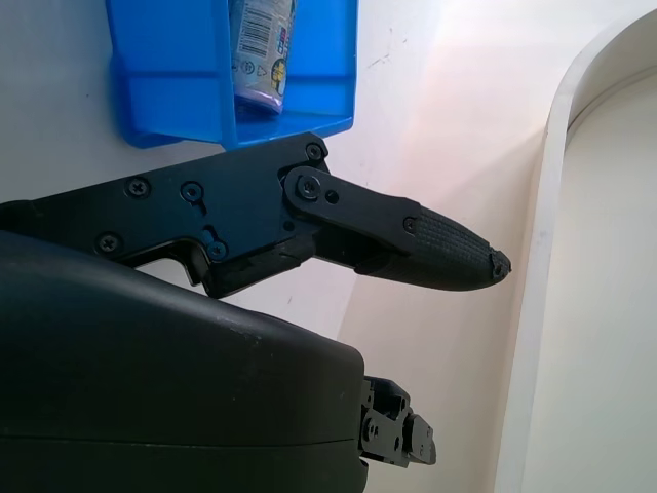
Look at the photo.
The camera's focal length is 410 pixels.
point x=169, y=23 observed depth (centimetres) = 17.2
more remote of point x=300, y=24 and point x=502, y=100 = point x=502, y=100
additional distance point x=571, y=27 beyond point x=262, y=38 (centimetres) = 42.2
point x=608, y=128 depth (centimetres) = 56.3
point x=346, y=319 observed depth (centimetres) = 55.8
